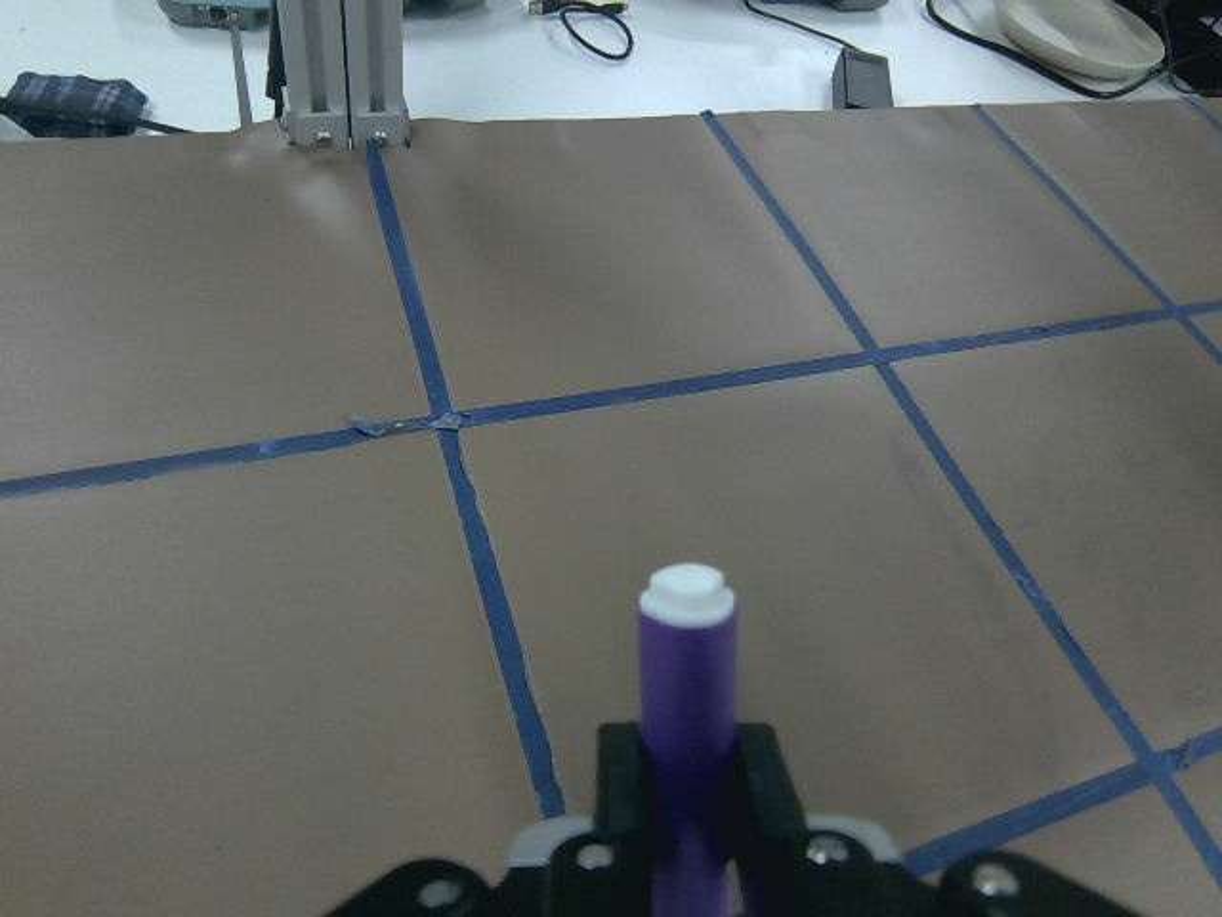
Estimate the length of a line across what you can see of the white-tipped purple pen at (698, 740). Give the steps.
Physical size ≈ 1.4 cm
Edge pixels: (644, 740), (732, 740)
Size in the image = 732 − 644 = 88 px
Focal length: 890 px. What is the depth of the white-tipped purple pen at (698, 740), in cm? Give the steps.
Distance = focal length × physical size / size in the image = 890 × 1.4 / 88 = 14.2 cm
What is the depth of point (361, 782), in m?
0.31
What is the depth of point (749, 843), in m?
0.12
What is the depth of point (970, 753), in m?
0.36
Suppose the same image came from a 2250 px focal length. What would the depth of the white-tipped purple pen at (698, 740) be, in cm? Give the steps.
Distance = focal length × physical size / size in the image = 2250 × 1.4 / 88 = 35.8 cm
